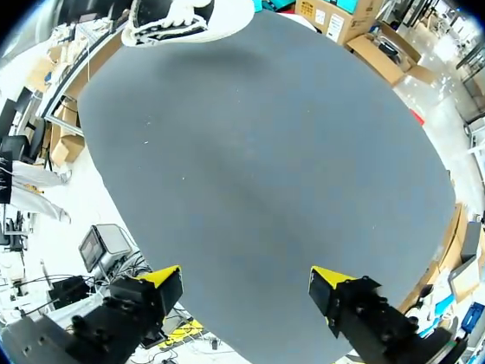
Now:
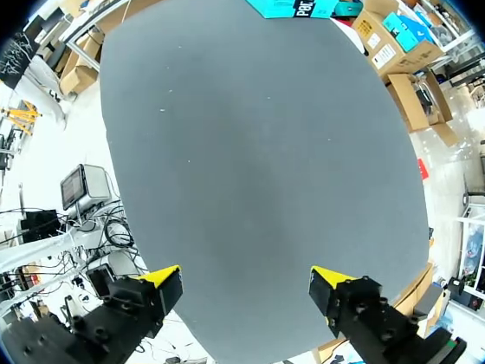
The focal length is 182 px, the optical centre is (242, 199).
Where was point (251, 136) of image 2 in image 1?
[231, 136]
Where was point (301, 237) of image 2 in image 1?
[315, 214]
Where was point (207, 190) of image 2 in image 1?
[206, 199]
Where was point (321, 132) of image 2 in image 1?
[295, 108]
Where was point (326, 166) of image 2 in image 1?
[313, 137]
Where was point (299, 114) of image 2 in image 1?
[268, 101]
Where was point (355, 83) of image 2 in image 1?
[310, 55]
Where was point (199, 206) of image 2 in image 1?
[203, 217]
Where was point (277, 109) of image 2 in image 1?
[246, 104]
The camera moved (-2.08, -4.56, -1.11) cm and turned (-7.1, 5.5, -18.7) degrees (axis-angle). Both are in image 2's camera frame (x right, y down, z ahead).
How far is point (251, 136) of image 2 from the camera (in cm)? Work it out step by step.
Same point in image 1: (231, 136)
Lens distortion: small
With the camera's turn undone = (231, 136) rotated by (7.1, -5.5, 18.7) degrees = (238, 106)
Parallax in y = 106 - 136 = -30 px
Pixels from centre = 106 - 199 = -93 px
Depth = (focal length · move down - pixels from centre · move ahead) / parallax = (182 · (-4.56) - (-93) · (-1.11)) / (-30) = (-829.92 - 103.23) / (-30) = -933.15 / (-30) = 31.1 cm
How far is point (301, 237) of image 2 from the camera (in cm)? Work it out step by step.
Same point in image 1: (315, 214)
Lens distortion: small
With the camera's turn undone = (315, 214) rotated by (7.1, -5.5, 18.7) degrees = (290, 211)
Parallax in y = 211 - 237 = -26 px
Pixels from centre = 211 - 199 = 12 px
Depth = (focal length · move down - pixels from centre · move ahead) / parallax = (182 · (-4.56) - 12 · (-1.11)) / (-26) = (-829.92 - (-13.32)) / (-26) = -816.6 / (-26) = 31.4 cm
